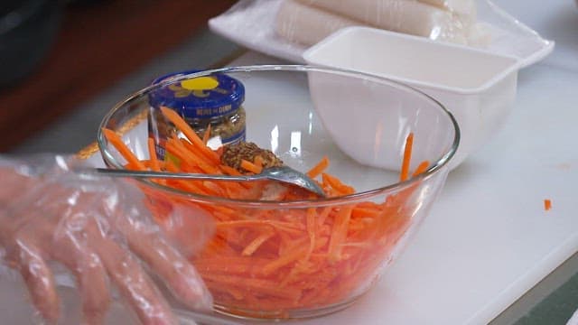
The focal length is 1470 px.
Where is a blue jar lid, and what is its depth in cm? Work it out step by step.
Pixel: (200, 95)
Opposite edges: (149, 95), (244, 95)
Span in the image = 244 - 149 = 95 px
Physical span ≈ 6.8 cm
Distance from the camera = focal length * physical span / span in the image = 1470 * 6.8 / 95 = 105.2 cm
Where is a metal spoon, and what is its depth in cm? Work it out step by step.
Pixel: (265, 175)
Opposite edges: (77, 170), (322, 190)
Span in the image = sqrt((322 - 77)^2 + (190 - 170)^2) = 246 px
Physical span ≈ 15.8 cm
Distance from the camera = focal length * physical span / span in the image = 1470 * 15.8 / 246 = 94.4 cm
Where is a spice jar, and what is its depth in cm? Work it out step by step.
Pixel: (200, 108)
Opposite edges: (151, 109), (243, 108)
Span in the image = sqrt((243 - 151)^2 + (109 - 108)^2) = 92 px
Physical span ≈ 6.6 cm
Distance from the camera = focal length * physical span / span in the image = 1470 * 6.6 / 92 = 105.5 cm
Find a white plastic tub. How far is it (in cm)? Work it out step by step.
Pixel: (430, 74)
Opposite edges: (321, 41), (511, 103)
Span in the image = sqrt((511 - 321)^2 + (103 - 41)^2) = 200 px
Physical span ≈ 15.4 cm
Distance from the camera = focal length * physical span / span in the image = 1470 * 15.4 / 200 = 113.2 cm
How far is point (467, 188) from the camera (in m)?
1.070
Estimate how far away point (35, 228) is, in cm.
81.5
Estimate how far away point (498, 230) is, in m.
1.016
